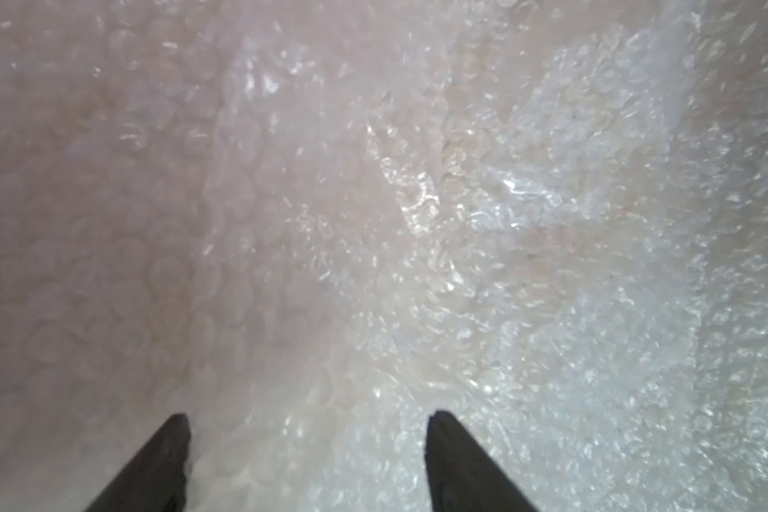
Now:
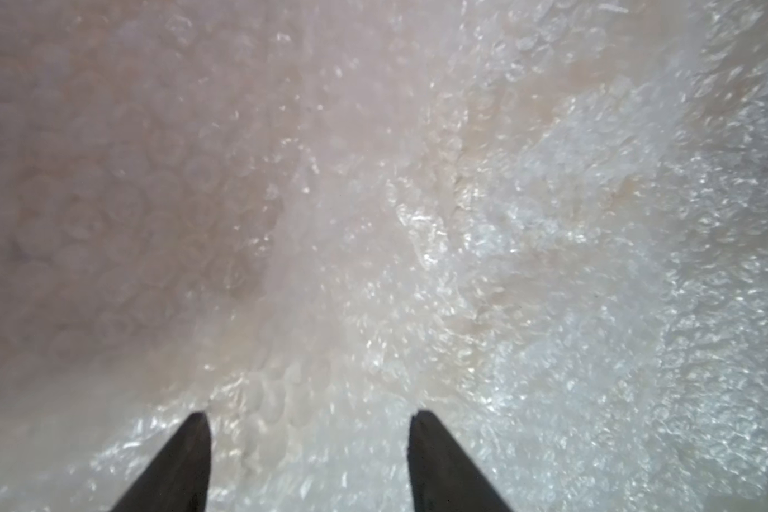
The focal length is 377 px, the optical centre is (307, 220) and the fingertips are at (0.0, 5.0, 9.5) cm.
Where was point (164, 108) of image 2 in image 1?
[123, 216]
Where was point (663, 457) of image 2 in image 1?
[710, 477]
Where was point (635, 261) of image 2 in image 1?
[652, 240]
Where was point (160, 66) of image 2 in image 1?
[114, 175]
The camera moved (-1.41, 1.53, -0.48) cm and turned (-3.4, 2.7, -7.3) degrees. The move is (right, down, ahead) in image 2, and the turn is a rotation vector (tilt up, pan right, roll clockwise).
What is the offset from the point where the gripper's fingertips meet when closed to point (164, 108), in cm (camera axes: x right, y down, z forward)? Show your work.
Match in image 1: (123, 216)
Lens distortion: small
Without the rotation = (123, 216) rotated by (3.4, -2.7, 7.3) degrees = (103, 168)
Parallax in x = 103 - 164 = -61 px
Pixels from centre = 103 - 307 = -204 px
Depth = (focal length * move right - pixels from centre * move ahead) / parallax = (377 * (-1.41) - (-204) * (-0.48)) / (-61) = (-531.57 - 97.92) / (-61) = -629.49 / (-61) = 10.3 cm
Right of the camera ~ -3.9 cm
Down from the camera ~ -2.9 cm
From the fingertips = (right, down, depth) - fingertips = (-3.9, -2.9, 10.3) - (0.0, 5.0, 9.5) = (-3.9, -7.9, 0.8) cm
Between the fingers? no
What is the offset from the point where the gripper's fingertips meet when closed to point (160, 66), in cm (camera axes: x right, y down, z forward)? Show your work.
Match in image 1: (114, 175)
Lens distortion: small
Without the rotation = (114, 175) rotated by (3.4, -2.7, 7.3) degrees = (98, 124)
Parallax in x = 98 - 160 = -62 px
Pixels from centre = 98 - 307 = -209 px
Depth = (focal length * move right - pixels from centre * move ahead) / parallax = (377 * (-1.41) - (-209) * (-0.48)) / (-62) = (-531.57 - 100.32) / (-62) = -631.89 / (-62) = 10.2 cm
Right of the camera ~ -4.0 cm
Down from the camera ~ -3.9 cm
From the fingertips = (right, down, depth) - fingertips = (-4.0, -3.9, 10.2) - (0.0, 5.0, 9.5) = (-4.0, -8.9, 0.7) cm
Between the fingers? no
